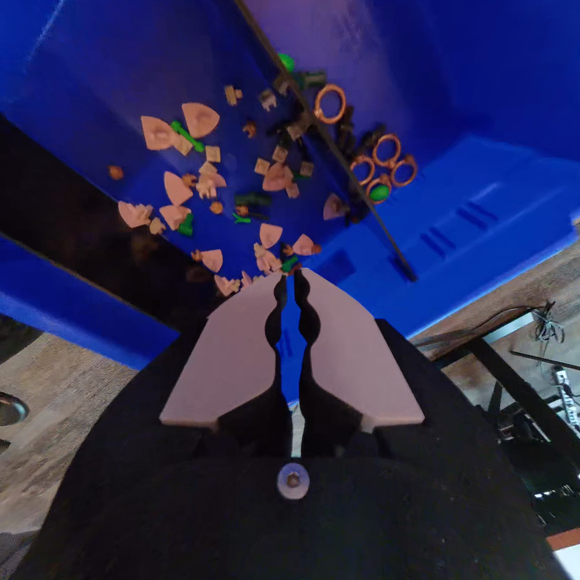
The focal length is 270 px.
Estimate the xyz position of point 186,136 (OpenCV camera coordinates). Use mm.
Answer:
(-59, -86, 156)

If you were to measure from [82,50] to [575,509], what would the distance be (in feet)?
4.75

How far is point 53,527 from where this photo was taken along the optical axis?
46 mm

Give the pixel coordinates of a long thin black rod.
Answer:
[324,137]

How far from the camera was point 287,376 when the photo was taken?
170 mm

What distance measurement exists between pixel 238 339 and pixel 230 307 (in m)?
0.02

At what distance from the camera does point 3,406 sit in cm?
125.0

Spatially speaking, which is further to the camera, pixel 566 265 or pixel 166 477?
pixel 566 265

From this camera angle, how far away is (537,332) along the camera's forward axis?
136.4 centimetres

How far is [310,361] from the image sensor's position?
77 mm

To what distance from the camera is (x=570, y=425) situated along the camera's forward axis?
1.93 metres

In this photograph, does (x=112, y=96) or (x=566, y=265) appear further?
(x=566, y=265)

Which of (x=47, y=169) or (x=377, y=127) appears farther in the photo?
(x=377, y=127)

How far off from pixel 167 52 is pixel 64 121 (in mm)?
66

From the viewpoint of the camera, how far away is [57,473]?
166.2 centimetres

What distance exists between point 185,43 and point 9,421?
75.50 inches

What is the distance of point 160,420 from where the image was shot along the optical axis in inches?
2.48

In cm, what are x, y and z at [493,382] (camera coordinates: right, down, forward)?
(122.2, 56.0, 157.2)

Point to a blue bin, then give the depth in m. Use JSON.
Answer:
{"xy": [460, 218], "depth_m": 0.151}
